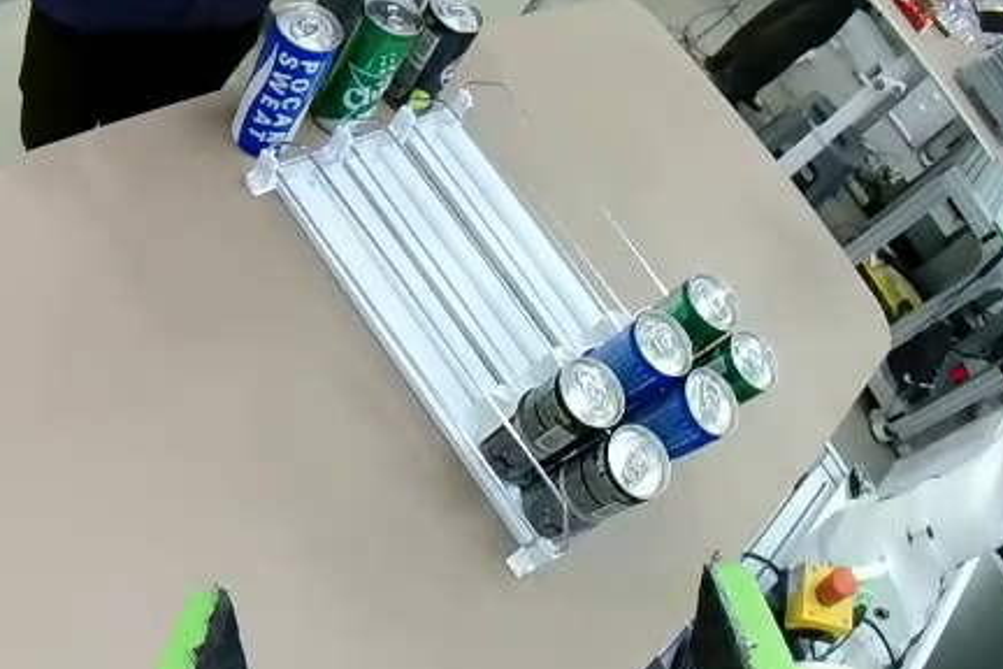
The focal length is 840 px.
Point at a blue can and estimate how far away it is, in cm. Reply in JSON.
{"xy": [305, 36], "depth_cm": 58.0}
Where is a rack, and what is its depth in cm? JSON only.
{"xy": [481, 298], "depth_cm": 70.0}
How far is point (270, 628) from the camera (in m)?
0.521
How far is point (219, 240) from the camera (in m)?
0.626
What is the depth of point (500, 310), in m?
0.703
